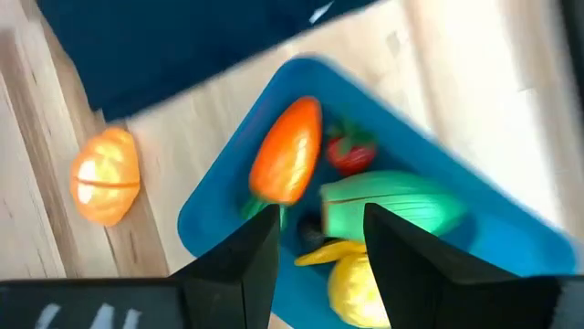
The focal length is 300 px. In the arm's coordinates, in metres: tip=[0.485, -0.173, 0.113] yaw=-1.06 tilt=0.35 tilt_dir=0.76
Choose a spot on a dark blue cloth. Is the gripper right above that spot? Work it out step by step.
Dark blue cloth: pixel (147, 47)
Where the gripper would land: (325, 192)
Gap right in the image ≈ -0.128 m
Gap up in the image ≈ 0.101 m
Image right, in the arm's axes = (cos(yaw), sin(yaw)) = (cos(-1.06), sin(-1.06)) = (0.489, -0.872)
Image up, in the arm's axes = (-sin(yaw), cos(yaw)) = (0.872, 0.489)
Move = gap right × image right + gap up × image up = -0.128 × (0.489, -0.872) + 0.101 × (0.872, 0.489) = (0.025, 0.161) m
Target = tip + move = (0.485, -0.173) + (0.025, 0.161) = (0.510, -0.012) m
Length of the move = √(0.025² + 0.161²) = 0.163 m
Lined up (within 0.02 m)? 0.163 ≥ 0.02, so no
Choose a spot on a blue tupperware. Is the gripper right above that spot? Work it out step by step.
Blue tupperware: pixel (499, 233)
Where the gripper would land: (325, 192)
Gap right in the image ≈ 0.118 m
Gap up in the image ≈ -0.029 m
Image right, in the arm's axes = (cos(yaw), sin(yaw)) = (cos(-1.06), sin(-1.06)) = (0.489, -0.872)
Image up, in the arm's axes = (-sin(yaw), cos(yaw)) = (0.872, 0.489)
Move = gap right × image right + gap up × image up = 0.118 × (0.489, -0.872) + (-0.029) × (0.872, 0.489) = (0.032, -0.117) m
Target = tip + move = (0.485, -0.173) + (0.032, -0.117) = (0.517, -0.290) m
Length of the move = √(0.032² + (-0.117)²) = 0.121 m
Lined up (within 0.02 m)? 0.121 ≥ 0.02, so no
